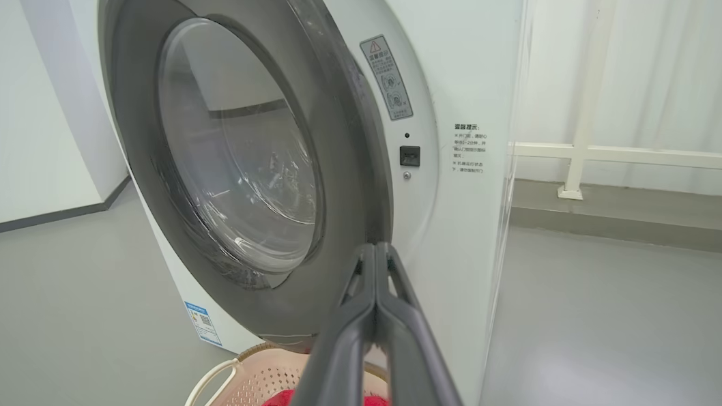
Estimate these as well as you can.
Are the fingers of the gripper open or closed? Closed
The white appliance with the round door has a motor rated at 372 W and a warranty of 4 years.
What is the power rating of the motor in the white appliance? 372 W
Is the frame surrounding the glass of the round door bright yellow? No, the frame surrounding the glass of the round door is dark grey.
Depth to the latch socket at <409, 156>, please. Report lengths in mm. The latch socket at <409, 156> sits about 360 millimetres away.
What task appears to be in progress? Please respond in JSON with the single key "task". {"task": "handling laundry at a washing machine"}
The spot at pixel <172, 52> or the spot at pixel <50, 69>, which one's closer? The closer one is the spot at pixel <172, 52>.
